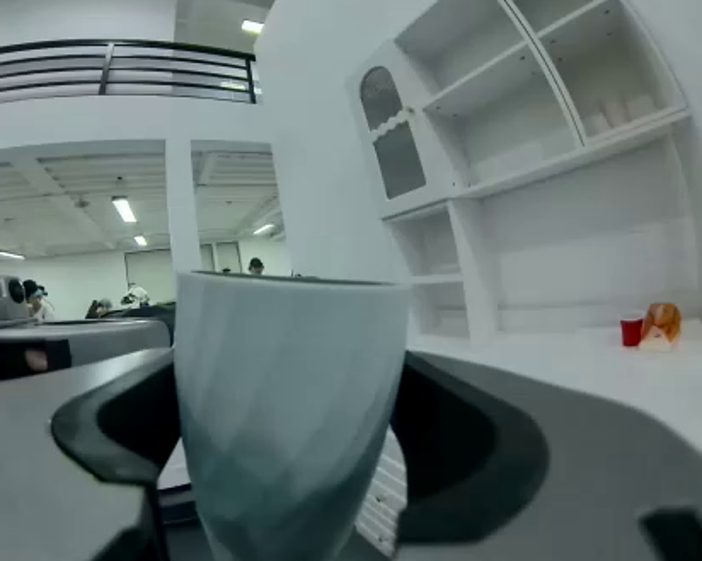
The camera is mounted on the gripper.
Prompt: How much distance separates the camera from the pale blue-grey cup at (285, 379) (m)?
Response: 0.072 metres.

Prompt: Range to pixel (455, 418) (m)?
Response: 0.083 metres.

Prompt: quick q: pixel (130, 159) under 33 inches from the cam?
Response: No.

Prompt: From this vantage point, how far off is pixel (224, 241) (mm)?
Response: 4606 millimetres.

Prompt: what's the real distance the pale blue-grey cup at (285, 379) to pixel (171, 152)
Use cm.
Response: 227.5 centimetres.

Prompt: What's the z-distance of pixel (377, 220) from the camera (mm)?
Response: 1329 millimetres.

